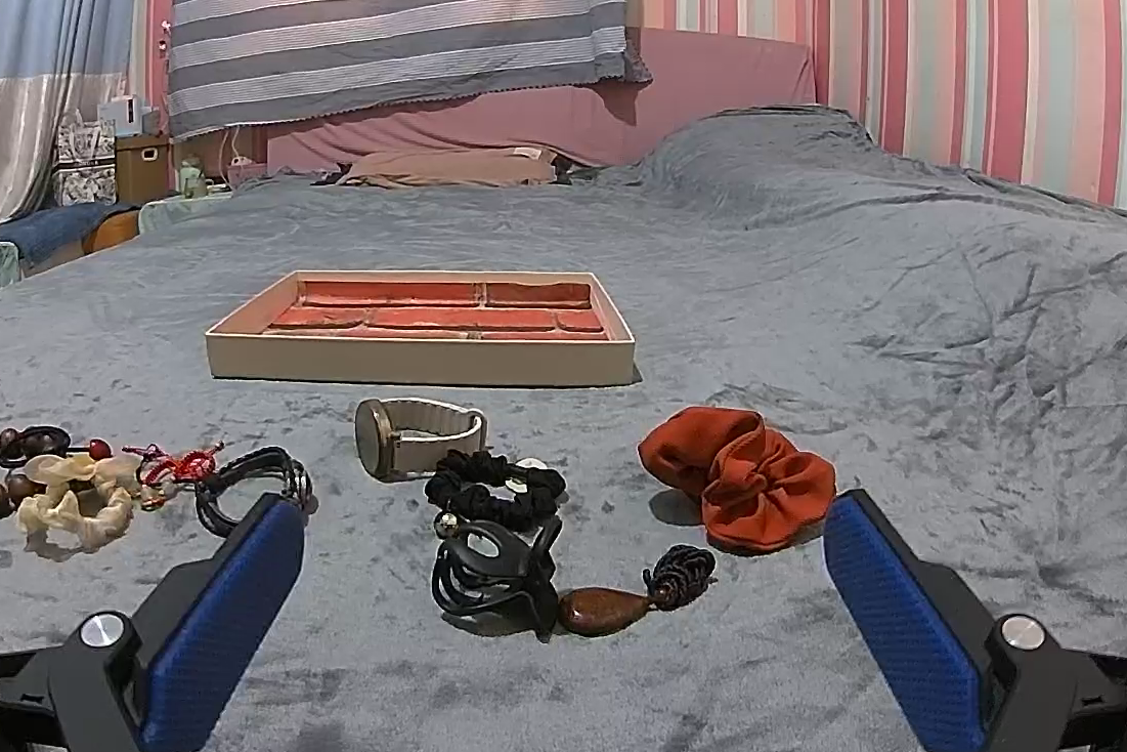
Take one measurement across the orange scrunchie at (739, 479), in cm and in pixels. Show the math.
Physical size ≈ 5.9 cm
Edge pixels: (702, 524), (769, 426)
Size in the image = sqrt((769 - 702)^2 + (524 - 426)^2) = 119 px
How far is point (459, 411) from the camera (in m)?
0.383
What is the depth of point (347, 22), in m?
1.958
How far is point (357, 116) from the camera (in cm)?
207.3
